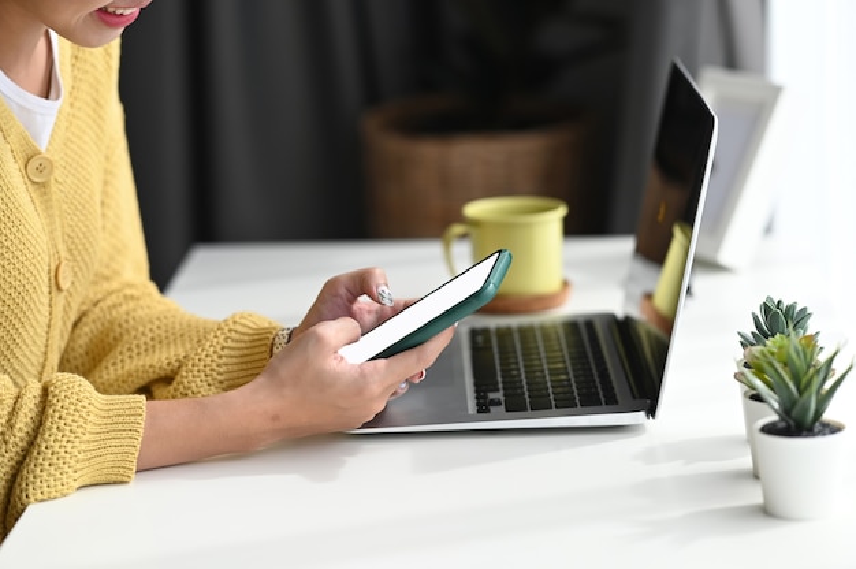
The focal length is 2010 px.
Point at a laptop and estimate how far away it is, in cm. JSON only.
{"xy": [579, 342], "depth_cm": 163.6}
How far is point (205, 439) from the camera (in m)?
1.422
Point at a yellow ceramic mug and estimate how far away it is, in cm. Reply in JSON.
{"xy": [517, 237], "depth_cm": 177.2}
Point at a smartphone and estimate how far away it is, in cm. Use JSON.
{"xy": [432, 311], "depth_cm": 140.8}
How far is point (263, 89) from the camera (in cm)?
285.6
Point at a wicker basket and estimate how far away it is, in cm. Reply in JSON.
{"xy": [466, 168], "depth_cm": 257.1}
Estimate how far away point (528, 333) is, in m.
1.670
